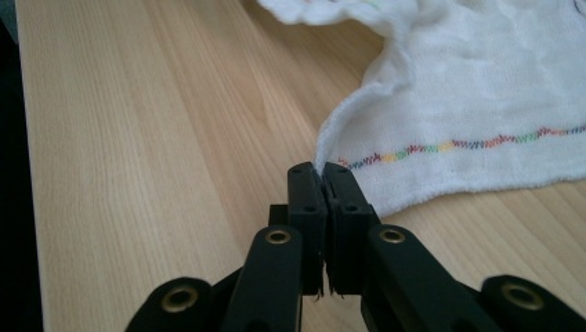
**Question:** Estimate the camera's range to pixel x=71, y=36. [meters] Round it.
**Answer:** The depth is 0.20 m.

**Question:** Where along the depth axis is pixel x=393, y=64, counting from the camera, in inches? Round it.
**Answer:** Pixel x=393, y=64 sits about 7 in away.

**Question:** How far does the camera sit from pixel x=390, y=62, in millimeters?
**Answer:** Depth: 188 mm.

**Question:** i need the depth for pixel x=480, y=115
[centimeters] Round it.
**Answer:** Roughly 18 cm.

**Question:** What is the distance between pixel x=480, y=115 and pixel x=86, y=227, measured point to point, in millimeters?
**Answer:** Close to 222 mm.

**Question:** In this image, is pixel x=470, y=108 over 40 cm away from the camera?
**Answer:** no

